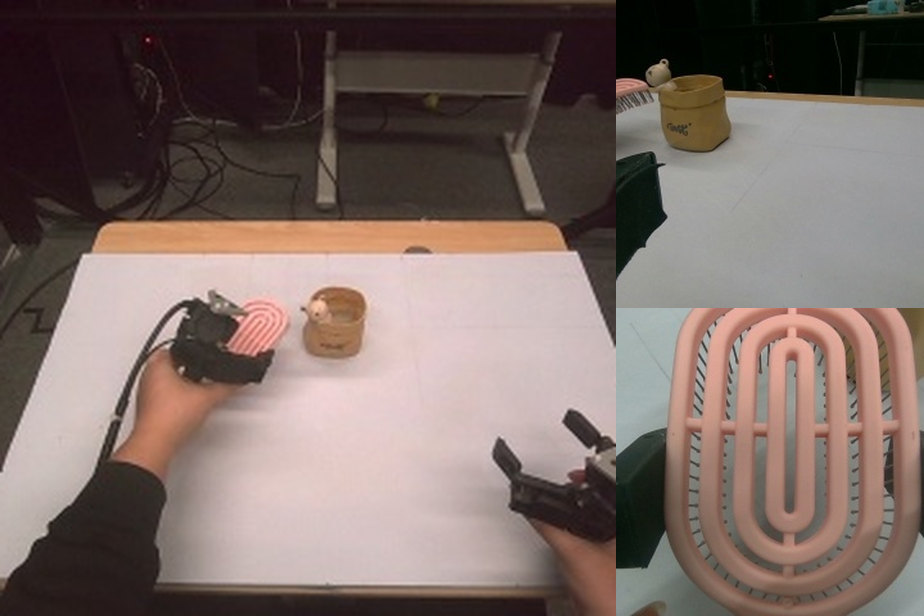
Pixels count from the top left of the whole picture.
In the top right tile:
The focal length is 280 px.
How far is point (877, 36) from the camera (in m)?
1.565
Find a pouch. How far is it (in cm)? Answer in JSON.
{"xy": [693, 112], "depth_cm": 31.1}
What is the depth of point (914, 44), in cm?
152.9
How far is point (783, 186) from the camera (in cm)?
26.5
